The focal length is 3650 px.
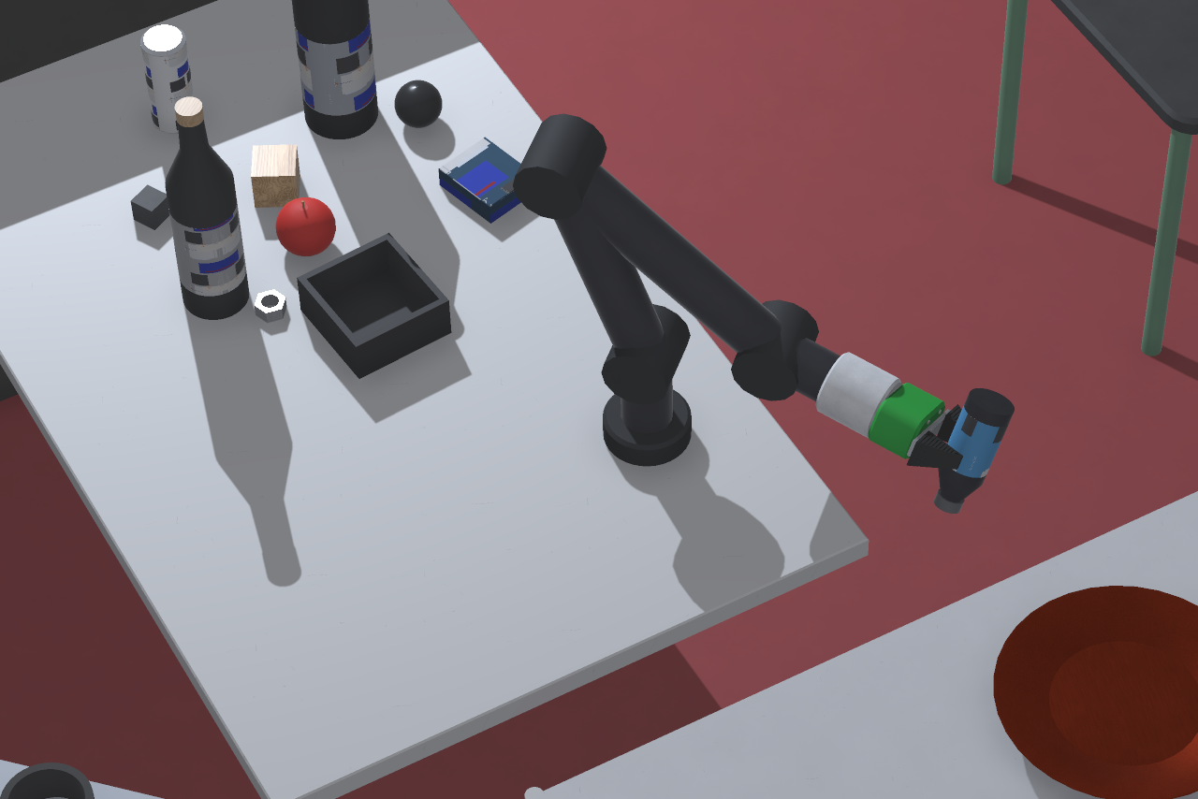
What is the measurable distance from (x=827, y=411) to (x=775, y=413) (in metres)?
1.096

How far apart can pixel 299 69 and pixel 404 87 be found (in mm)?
126

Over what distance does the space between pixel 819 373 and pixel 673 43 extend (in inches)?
65.57

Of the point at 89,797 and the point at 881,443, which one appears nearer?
the point at 89,797

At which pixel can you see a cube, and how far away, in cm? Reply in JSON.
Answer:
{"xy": [150, 207], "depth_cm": 421.8}

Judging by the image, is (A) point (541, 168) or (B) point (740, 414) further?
(B) point (740, 414)

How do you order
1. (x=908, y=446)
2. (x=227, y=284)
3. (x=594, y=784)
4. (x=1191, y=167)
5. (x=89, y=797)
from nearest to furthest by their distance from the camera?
(x=594, y=784) < (x=89, y=797) < (x=908, y=446) < (x=227, y=284) < (x=1191, y=167)

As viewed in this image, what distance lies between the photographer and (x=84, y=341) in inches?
162.41

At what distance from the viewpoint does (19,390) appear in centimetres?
409.9

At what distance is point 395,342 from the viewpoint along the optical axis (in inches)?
160.46

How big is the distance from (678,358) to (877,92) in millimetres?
1570

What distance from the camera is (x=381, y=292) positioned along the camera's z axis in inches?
163.86

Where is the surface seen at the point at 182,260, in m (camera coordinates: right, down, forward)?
(-0.465, -0.155, 4.085)

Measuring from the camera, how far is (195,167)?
3.984 m

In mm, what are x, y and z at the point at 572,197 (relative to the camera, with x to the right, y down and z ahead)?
(-27, -205, 3712)

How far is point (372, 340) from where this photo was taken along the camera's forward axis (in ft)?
13.281

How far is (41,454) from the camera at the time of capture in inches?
195.16

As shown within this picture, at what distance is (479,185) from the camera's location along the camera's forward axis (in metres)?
4.234
